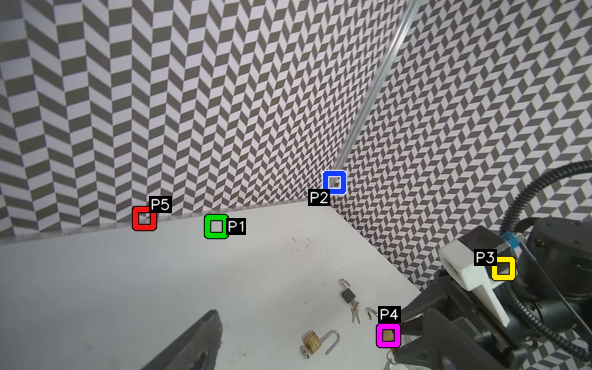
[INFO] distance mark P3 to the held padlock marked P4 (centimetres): 12.4
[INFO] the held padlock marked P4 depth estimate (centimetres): 21.9
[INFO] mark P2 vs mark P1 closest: mark P1
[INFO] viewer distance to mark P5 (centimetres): 48.9
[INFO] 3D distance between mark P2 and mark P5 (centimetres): 69.5
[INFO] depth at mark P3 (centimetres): 17.5
